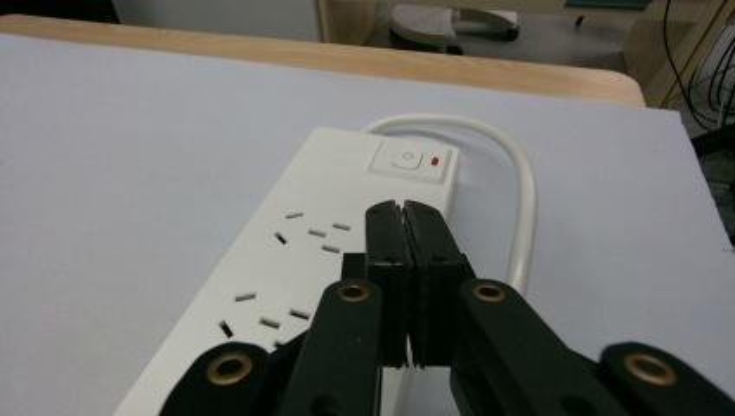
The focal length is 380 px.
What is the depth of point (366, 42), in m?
1.778
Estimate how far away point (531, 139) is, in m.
0.241
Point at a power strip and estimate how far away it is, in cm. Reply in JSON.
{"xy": [352, 170], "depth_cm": 19.0}
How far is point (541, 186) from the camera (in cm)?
21.2
